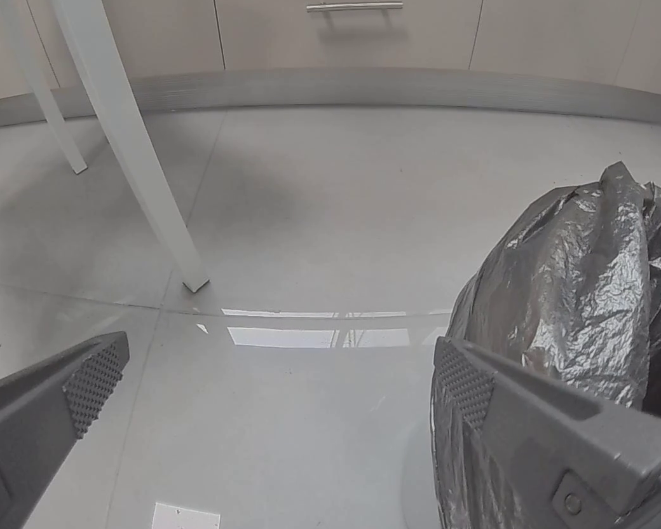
pixel (32,209) z-depth: 43 cm
pixel (217,305) camera range: 37 cm
pixel (406,259) vs pixel (250,397) closest: pixel (250,397)
pixel (203,325) distance from lens: 36 cm
depth of pixel (225,298): 38 cm
pixel (32,209) to pixel (250,397) straight line: 49 cm
camera-to-pixel (139,256) distance: 40 cm
